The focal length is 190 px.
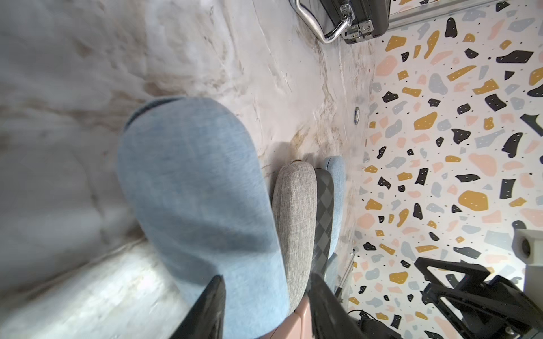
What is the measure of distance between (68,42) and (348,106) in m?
0.423

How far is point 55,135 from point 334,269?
0.372m

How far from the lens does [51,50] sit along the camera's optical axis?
0.069 m

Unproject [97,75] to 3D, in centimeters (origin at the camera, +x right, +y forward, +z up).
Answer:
(-7.1, 7.9, 3.9)

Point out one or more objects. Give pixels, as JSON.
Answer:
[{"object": "case", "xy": [199, 182]}]

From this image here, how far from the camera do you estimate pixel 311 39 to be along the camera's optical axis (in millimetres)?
229

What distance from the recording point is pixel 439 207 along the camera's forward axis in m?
0.594

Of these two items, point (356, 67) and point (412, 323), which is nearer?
point (356, 67)

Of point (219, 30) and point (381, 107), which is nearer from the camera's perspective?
point (219, 30)

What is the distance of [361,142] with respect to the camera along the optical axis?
22.49 inches

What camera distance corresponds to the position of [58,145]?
0.073 m

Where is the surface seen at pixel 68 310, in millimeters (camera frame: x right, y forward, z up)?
(-85, 81, -54)

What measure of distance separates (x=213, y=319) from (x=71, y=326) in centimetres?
6.5

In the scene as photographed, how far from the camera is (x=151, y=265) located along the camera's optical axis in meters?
0.107

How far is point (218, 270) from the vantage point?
3.87 inches

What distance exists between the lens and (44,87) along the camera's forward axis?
0.224 feet

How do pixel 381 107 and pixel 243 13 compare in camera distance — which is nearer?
pixel 243 13
